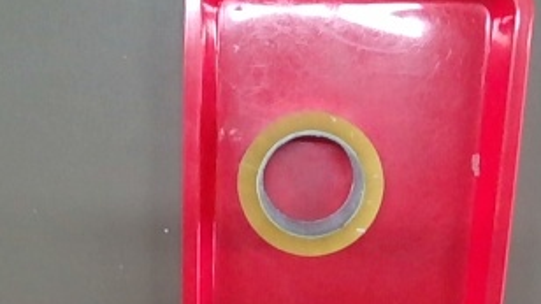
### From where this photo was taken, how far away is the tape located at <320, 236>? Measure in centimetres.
Approximately 52.6 centimetres.

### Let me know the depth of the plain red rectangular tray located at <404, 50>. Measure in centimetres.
Approximately 54.3 centimetres.

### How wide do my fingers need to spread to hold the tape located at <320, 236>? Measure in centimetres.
Approximately 11.4 centimetres.

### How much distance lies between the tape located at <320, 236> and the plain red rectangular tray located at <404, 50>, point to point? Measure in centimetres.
Approximately 16.5 centimetres.

